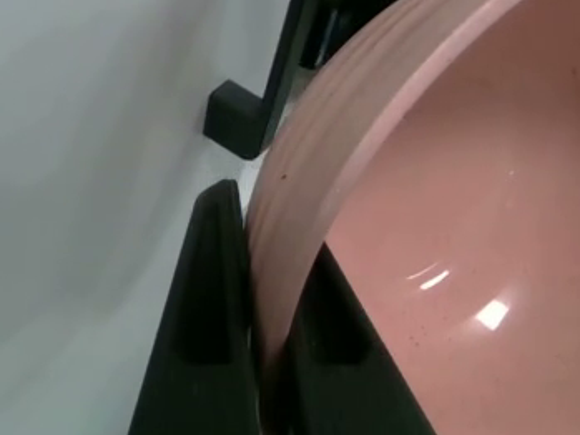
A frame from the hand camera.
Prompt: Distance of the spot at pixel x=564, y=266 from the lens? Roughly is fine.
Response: 7 inches

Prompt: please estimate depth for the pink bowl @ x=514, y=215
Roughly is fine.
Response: 7 inches

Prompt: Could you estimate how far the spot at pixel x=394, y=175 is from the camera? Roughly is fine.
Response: 6 inches

